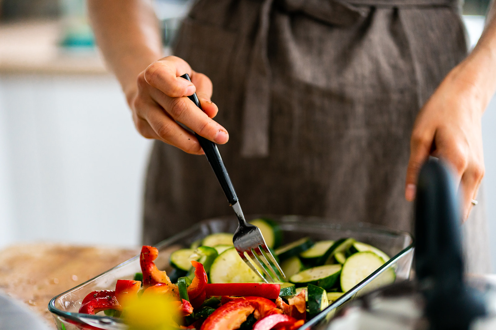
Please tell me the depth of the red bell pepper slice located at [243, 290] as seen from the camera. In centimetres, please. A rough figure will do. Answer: about 54 centimetres
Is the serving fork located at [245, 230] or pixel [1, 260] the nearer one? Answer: the serving fork located at [245, 230]
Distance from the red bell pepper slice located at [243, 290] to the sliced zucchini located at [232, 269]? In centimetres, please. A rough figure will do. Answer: about 6 centimetres
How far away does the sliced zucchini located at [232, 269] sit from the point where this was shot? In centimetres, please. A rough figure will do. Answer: about 60 centimetres
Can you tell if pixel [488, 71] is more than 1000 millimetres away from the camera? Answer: no
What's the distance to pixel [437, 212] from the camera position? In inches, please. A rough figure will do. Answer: about 15 inches
